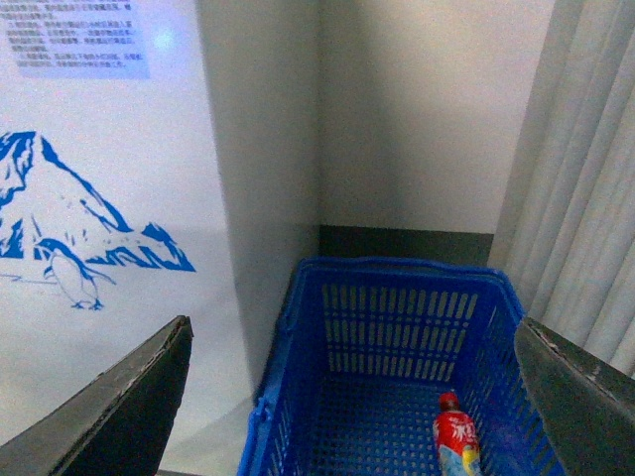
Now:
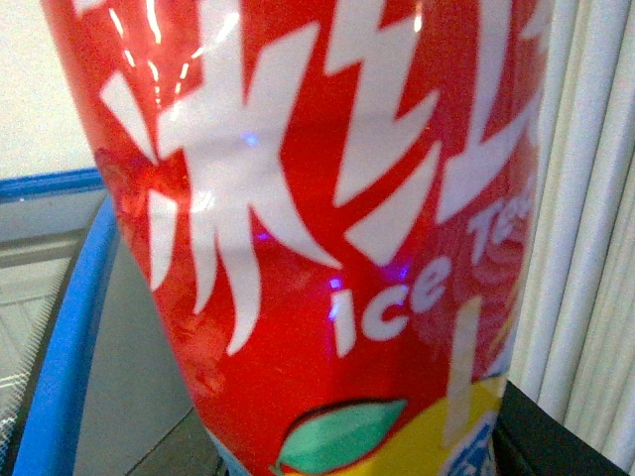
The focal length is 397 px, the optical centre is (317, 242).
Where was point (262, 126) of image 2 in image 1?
out of view
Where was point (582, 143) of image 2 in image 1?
out of view
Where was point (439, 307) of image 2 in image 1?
moved
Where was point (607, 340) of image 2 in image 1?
out of view
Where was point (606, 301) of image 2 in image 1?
out of view
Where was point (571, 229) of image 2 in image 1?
out of view
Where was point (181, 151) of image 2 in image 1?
out of view
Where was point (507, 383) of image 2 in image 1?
on the gripper
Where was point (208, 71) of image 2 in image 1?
out of view
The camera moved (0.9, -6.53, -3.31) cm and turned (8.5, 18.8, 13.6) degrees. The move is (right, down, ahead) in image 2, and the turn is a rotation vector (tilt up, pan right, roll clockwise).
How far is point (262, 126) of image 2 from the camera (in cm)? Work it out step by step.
Match in image 1: out of view, so can't triangulate
Depth by eye ≈ 5.2 cm
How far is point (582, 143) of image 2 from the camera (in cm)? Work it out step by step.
Match in image 1: out of view, so can't triangulate
Depth by eye ≈ 35.2 cm
